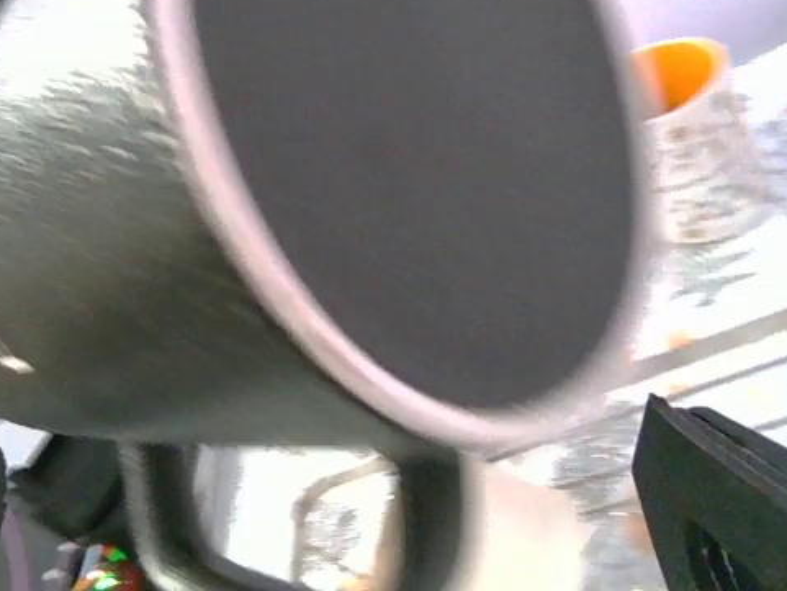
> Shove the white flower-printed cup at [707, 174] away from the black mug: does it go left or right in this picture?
Right.
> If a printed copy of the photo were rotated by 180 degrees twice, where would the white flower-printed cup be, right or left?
Right.
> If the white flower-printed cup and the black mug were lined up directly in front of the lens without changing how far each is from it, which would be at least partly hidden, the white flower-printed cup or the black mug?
The white flower-printed cup.
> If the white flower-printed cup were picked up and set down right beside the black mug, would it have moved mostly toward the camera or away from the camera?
Toward the camera.
